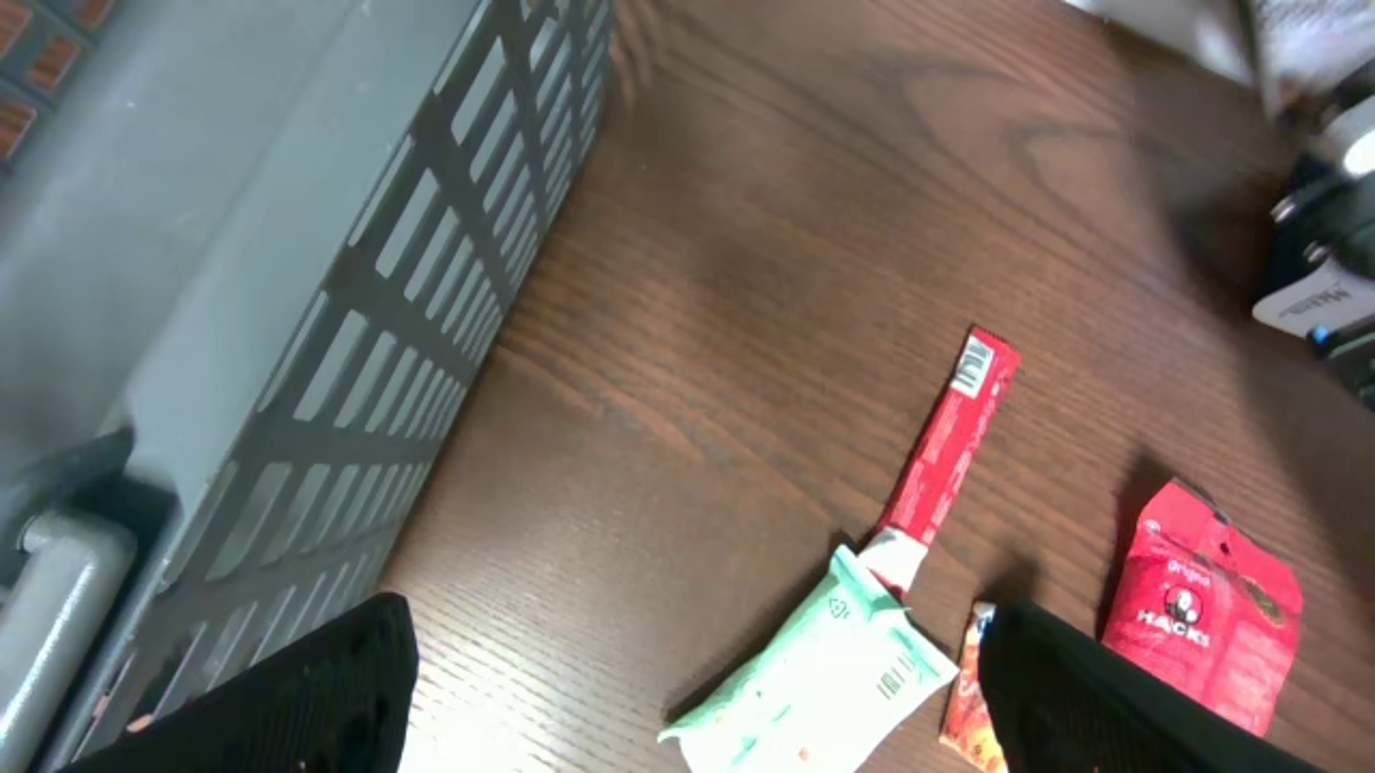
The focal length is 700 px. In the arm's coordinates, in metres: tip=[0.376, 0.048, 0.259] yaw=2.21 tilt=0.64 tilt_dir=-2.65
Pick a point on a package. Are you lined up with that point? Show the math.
Package: pixel (804, 709)
Going straight down, the gripper lands at: (631, 542)
Error right in the picture ≈ 0.083 m
Error up in the picture ≈ -0.076 m
Picture right, in the arm's axes = (cos(yaw), sin(yaw)) = (cos(2.21), sin(2.21)) = (-0.597, 0.803)
Picture up, in the arm's axes = (-sin(yaw), cos(yaw)) = (-0.803, -0.597)
Move = error right × picture right + error up × picture up = 0.083 × (-0.597, 0.803) + (-0.076) × (-0.803, -0.597) = (0.011, 0.112) m
New position = tip + move = (0.376, 0.048) + (0.011, 0.112) = (0.387, 0.160) m
Distance to move = √(0.011² + 0.112²) = 0.113 m
Lined up (within 0.02 m)? 0.113 ≥ 0.02, so no
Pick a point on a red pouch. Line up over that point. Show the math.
Red pouch: pixel (1210, 600)
Going straight down, the gripper lands at: (631, 542)
Error right in the picture ≈ 0.281 m
Error up in the picture ≈ -0.023 m
Picture right, in the arm's axes = (cos(yaw), sin(yaw)) = (cos(2.21), sin(2.21)) = (-0.597, 0.803)
Picture up, in the arm's axes = (-sin(yaw), cos(yaw)) = (-0.803, -0.597)
Move = error right × picture right + error up × picture up = 0.281 × (-0.597, 0.803) + (-0.023) × (-0.803, -0.597) = (-0.149, 0.239) m
New position = tip + move = (0.376, 0.048) + (-0.149, 0.239) = (0.227, 0.287) m
Distance to move = √((-0.149)² + 0.239²) = 0.282 m
Lined up before moving (within 0.02 m)? 0.282 ≥ 0.02, so no
